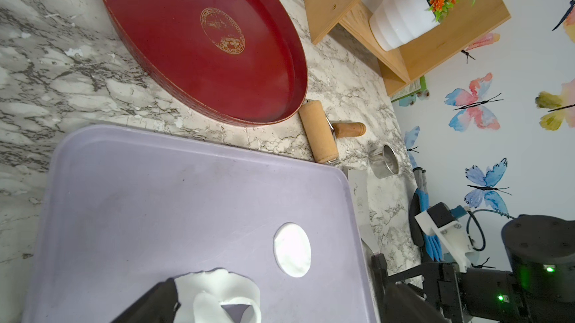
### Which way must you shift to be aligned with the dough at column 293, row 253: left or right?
right

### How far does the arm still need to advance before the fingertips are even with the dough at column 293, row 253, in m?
~0.149 m

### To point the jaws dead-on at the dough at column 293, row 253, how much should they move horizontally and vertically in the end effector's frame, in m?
right by 0.017 m, then down by 0.136 m

